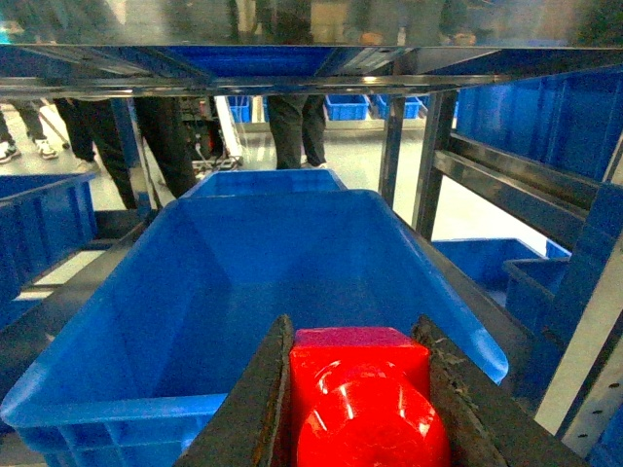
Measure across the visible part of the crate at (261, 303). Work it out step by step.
Real span ≈ 35.4 cm
Edge pixels: (35, 361), (430, 260)
Span in the image = √((430 − 35)² + (361 − 260)²) = 408 px
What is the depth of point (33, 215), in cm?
80.9
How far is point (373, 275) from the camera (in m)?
0.627
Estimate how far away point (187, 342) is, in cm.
54.8
